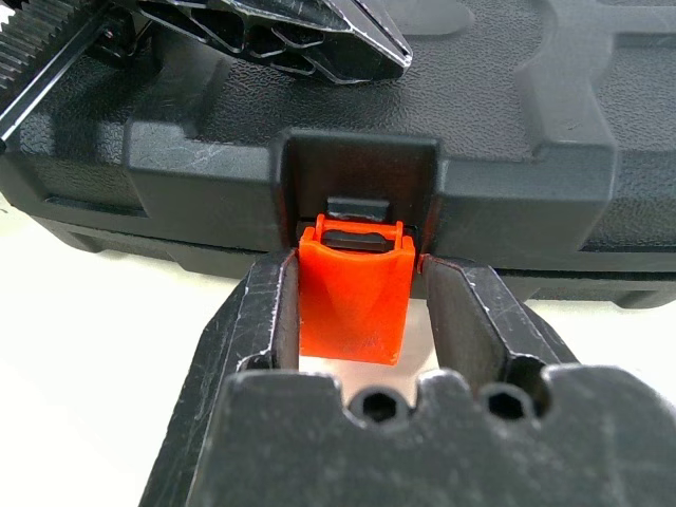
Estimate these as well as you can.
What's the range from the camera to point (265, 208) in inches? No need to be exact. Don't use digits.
Four inches.

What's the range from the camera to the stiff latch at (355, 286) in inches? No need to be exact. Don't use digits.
Four inches.

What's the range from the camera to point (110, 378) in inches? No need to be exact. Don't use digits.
Five inches.

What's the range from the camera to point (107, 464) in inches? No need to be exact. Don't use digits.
Five inches.

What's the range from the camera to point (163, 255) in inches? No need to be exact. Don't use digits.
Six inches.

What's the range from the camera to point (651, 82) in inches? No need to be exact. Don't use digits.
Four inches.

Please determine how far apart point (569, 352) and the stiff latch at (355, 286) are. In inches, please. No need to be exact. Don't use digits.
Two inches.

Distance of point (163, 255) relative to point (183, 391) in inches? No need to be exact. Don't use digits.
Four inches.

